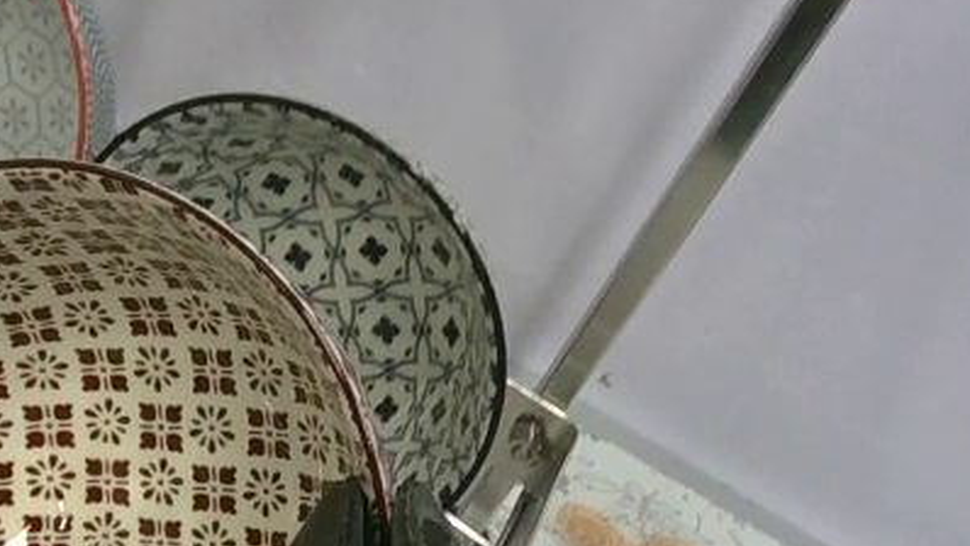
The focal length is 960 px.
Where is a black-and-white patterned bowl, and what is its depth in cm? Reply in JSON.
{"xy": [349, 218], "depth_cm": 21.0}
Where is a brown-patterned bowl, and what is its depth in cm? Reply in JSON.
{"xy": [62, 418], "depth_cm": 18.5}
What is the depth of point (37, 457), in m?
0.184
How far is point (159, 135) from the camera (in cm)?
21.5
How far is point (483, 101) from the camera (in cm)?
39.7
